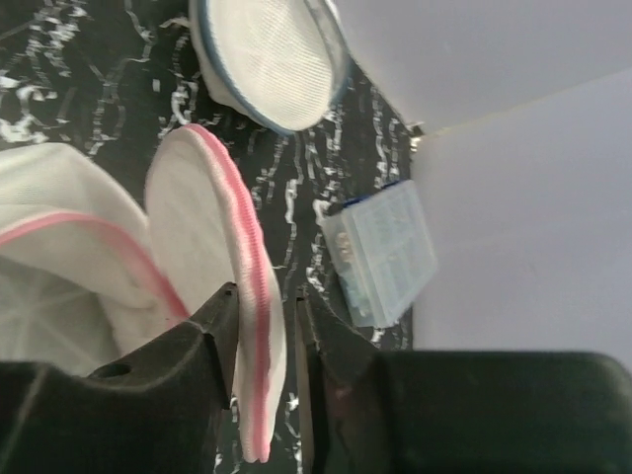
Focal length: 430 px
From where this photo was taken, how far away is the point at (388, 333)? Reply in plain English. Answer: The camera is separated from the point at (388, 333) by 55.1 centimeters.
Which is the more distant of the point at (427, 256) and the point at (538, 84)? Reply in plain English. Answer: Given the point at (427, 256) and the point at (538, 84), the farther one from the lens is the point at (538, 84).
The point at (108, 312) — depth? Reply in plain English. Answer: In this image, the depth of the point at (108, 312) is roughly 24.8 centimeters.
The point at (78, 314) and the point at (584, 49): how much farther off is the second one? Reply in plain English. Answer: Compared with the point at (78, 314), the point at (584, 49) is farther from the lens by 39.7 centimeters.
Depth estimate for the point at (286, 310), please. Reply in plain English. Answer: Measured from the camera, the point at (286, 310) is 39.3 centimeters away.
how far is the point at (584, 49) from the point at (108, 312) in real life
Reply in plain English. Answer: Between the point at (108, 312) and the point at (584, 49), the distance is 71.1 centimeters.
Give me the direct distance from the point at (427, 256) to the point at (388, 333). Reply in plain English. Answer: distance from the point at (427, 256) to the point at (388, 333) is roughly 12.1 centimeters
